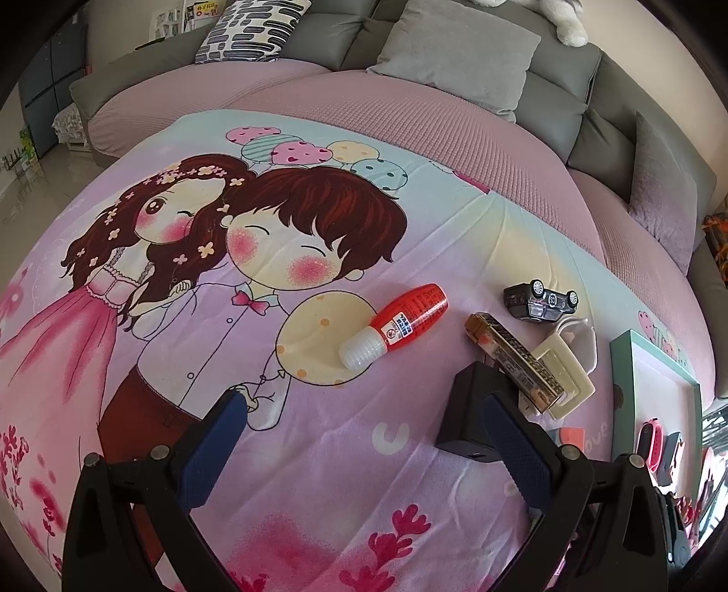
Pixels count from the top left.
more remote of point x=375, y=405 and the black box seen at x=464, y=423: point x=375, y=405
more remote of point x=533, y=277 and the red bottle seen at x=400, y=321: point x=533, y=277
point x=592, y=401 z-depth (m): 0.18
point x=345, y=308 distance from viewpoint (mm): 180
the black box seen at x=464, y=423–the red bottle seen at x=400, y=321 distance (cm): 7
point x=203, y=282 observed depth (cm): 17
